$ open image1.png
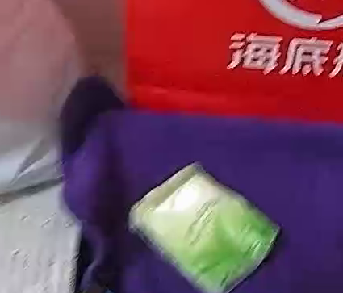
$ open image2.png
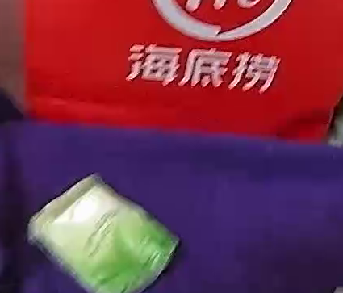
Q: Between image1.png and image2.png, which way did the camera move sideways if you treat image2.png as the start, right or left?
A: left
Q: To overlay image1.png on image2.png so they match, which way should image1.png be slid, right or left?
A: left
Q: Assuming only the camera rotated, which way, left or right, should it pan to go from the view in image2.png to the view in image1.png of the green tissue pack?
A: left
